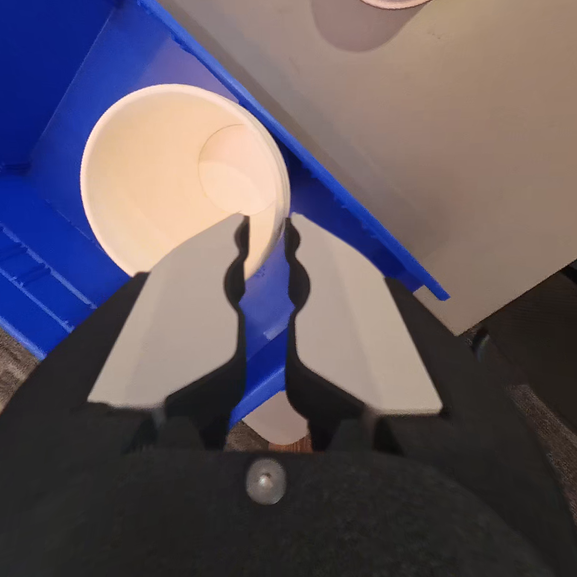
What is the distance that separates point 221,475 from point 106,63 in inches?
11.41

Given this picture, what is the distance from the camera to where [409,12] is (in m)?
0.196

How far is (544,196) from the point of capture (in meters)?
0.237

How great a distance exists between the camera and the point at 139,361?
0.233ft

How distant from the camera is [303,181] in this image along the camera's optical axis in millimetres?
249

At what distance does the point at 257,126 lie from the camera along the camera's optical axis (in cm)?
12.6

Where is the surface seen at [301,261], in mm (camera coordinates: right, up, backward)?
(3, 10, -100)

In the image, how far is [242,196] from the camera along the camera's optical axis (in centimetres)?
16.1

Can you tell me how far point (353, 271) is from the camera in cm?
9.8

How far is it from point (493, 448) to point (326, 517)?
3.2 cm

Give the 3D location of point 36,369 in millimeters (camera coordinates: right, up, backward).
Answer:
(-50, -15, -68)

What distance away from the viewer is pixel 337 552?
0.048 meters

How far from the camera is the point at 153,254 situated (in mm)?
160

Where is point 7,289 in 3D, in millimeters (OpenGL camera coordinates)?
(-194, 2, -226)

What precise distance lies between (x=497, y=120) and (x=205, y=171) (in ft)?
0.636
